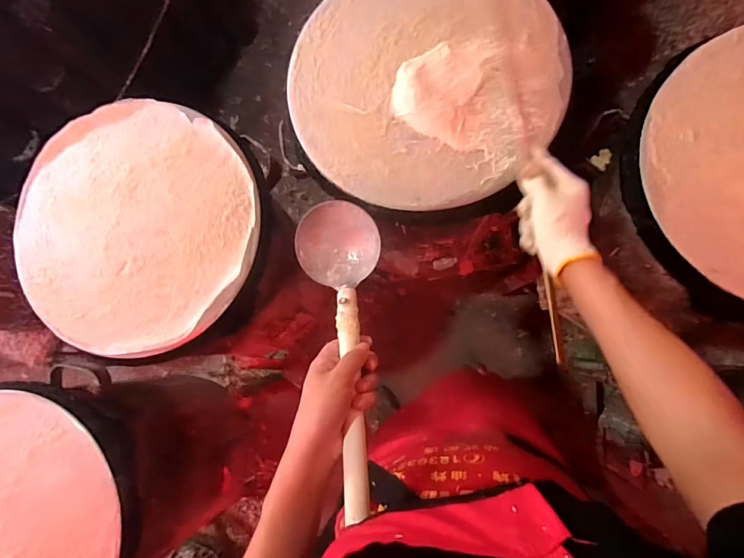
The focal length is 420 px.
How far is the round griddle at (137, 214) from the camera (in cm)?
60.6
